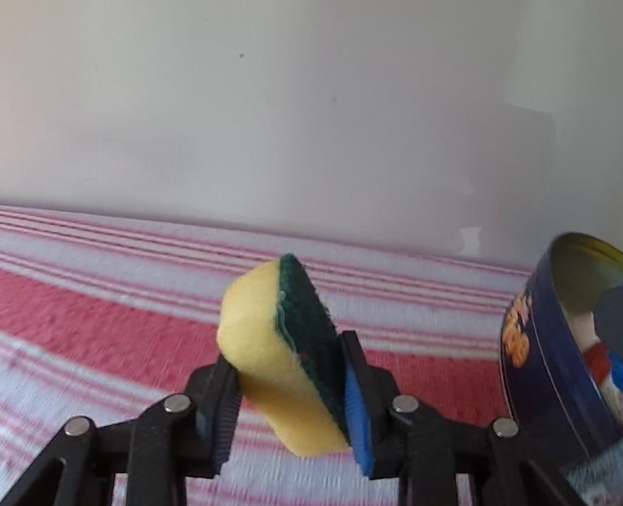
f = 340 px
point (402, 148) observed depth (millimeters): 285
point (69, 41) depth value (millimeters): 215
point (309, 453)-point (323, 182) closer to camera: point (309, 453)
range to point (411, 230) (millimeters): 340
